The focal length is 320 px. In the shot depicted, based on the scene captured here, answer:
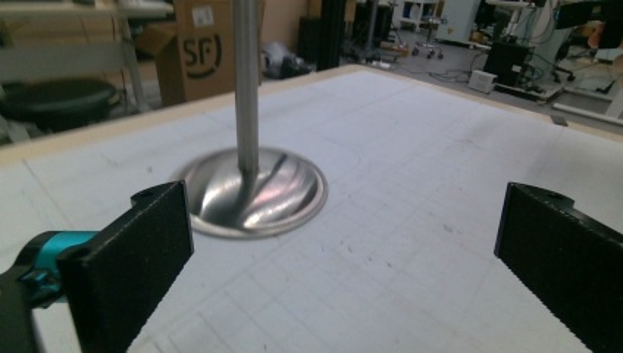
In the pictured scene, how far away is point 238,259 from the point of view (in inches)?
8.85

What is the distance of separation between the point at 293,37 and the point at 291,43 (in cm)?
5.9

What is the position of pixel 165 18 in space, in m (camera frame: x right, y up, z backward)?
(-0.747, 0.807, -1.616)

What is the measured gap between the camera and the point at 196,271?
21.4 centimetres

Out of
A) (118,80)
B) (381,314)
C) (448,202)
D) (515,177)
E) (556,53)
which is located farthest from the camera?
(556,53)

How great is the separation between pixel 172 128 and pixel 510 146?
1.452 feet

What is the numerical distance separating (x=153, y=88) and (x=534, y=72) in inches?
129.13

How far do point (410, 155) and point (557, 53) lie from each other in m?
3.460

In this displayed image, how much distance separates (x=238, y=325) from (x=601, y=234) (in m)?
0.174

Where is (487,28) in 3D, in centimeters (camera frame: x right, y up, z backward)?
(260.2, 219.4, -469.4)

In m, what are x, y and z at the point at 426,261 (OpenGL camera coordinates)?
(0.086, -0.063, -0.238)

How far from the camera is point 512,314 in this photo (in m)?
0.205

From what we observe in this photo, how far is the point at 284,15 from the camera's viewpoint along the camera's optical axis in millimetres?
3111

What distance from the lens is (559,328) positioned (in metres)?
0.199

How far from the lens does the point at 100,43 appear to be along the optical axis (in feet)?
5.335

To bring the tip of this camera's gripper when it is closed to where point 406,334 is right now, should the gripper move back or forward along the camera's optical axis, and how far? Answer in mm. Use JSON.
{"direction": "forward", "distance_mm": 74}

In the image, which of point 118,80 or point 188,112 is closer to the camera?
point 188,112

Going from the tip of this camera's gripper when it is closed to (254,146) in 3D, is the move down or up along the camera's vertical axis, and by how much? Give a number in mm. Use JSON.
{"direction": "up", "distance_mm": 34}

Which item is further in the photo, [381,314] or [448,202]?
[448,202]

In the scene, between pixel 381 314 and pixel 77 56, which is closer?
pixel 381 314

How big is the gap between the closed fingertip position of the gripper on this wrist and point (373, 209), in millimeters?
180

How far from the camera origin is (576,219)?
67mm

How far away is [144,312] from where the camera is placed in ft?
0.223

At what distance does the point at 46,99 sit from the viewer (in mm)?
940

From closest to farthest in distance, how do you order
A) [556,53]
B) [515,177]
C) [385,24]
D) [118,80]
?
[515,177] → [118,80] → [556,53] → [385,24]

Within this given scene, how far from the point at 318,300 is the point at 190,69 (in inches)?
64.53

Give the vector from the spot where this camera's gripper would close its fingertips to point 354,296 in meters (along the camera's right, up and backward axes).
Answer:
(0.018, -0.070, -0.093)
